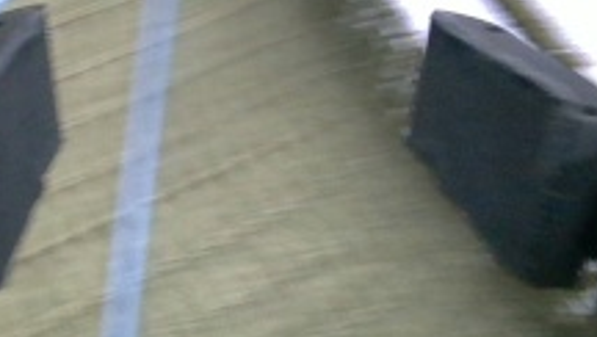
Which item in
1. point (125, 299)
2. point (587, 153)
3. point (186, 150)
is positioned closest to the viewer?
point (587, 153)

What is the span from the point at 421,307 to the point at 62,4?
0.678 feet

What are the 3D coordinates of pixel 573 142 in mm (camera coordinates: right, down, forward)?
(35, -4, 85)

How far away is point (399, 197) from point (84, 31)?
160 millimetres

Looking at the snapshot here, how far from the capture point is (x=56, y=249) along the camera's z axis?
223 millimetres

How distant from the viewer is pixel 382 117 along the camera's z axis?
0.277 metres

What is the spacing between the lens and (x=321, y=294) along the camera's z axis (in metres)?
0.240

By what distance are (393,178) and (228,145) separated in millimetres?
72

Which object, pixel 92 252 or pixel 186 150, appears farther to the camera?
pixel 186 150

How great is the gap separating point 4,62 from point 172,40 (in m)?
0.196

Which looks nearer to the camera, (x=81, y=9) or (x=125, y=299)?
(x=125, y=299)

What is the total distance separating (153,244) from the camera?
233mm

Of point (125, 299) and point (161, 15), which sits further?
point (161, 15)

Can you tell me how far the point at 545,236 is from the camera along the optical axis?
0.299 ft

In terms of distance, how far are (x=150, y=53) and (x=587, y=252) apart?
0.214 metres

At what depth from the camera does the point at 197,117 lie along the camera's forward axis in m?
0.259

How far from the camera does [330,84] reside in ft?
0.917

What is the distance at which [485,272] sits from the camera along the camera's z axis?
0.850 ft

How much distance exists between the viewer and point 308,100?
274 millimetres

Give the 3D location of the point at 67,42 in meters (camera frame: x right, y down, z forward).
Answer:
(-0.106, -0.058, 0.260)

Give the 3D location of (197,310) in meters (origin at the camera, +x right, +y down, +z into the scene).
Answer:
(-0.038, 0.053, 0.228)

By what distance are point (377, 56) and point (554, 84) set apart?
191 mm

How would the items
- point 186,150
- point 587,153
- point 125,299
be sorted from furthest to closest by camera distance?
point 186,150
point 125,299
point 587,153
